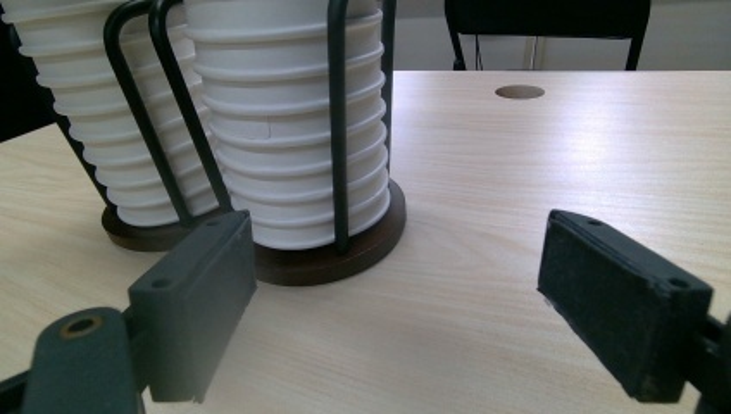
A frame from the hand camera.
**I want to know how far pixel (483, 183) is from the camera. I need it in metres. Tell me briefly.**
Measured from the camera, pixel (483, 183) is 0.251 m away.

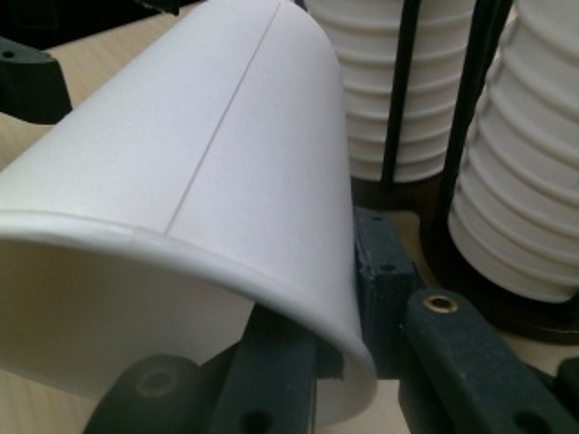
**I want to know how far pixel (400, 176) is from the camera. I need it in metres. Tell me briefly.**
Measured from the camera, pixel (400, 176) is 0.214 m away.

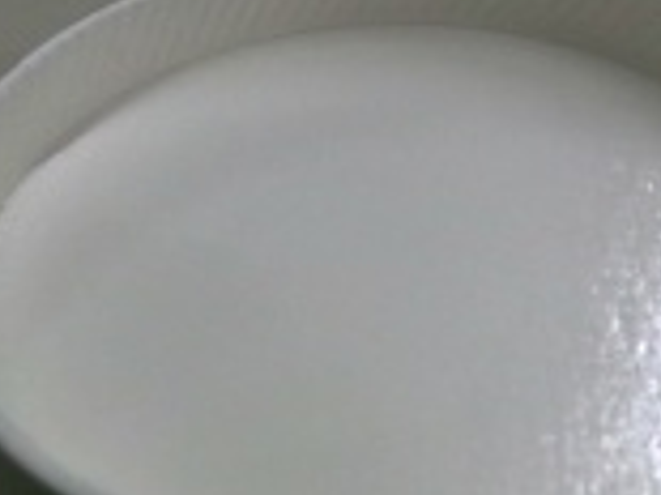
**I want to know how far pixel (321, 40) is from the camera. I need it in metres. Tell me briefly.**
Measured from the camera, pixel (321, 40) is 0.106 m away.

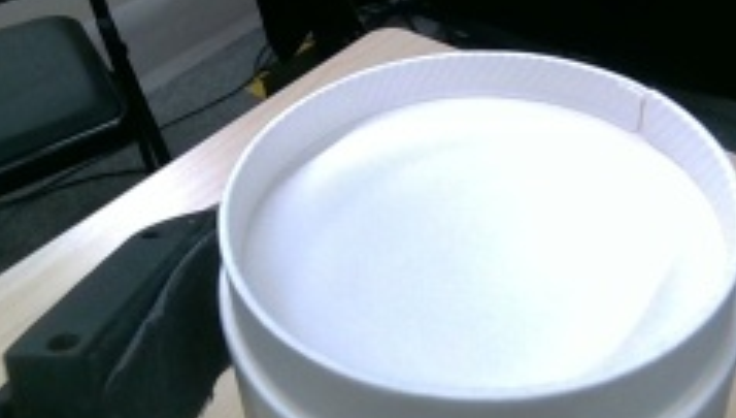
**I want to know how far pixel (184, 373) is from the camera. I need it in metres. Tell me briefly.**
Measured from the camera, pixel (184, 373) is 0.085 m away.

